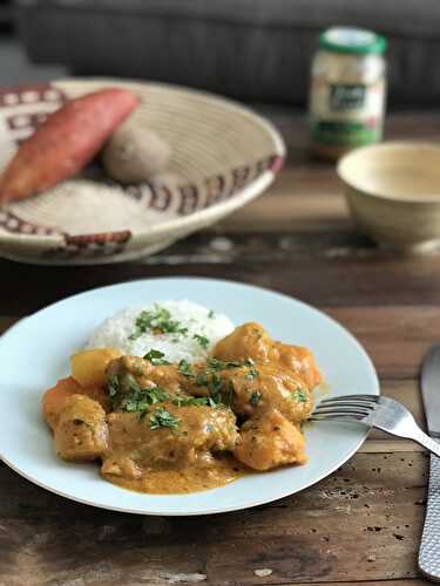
width check, the chicken piece near 168,438 vs 2cm: is it wider
Answer:
yep
What width must the gripper clear to close on the glass jar near 346,92?
Answer:
7cm
Give an estimate of the overall length of the glass jar near 346,92.
Answer:
13cm
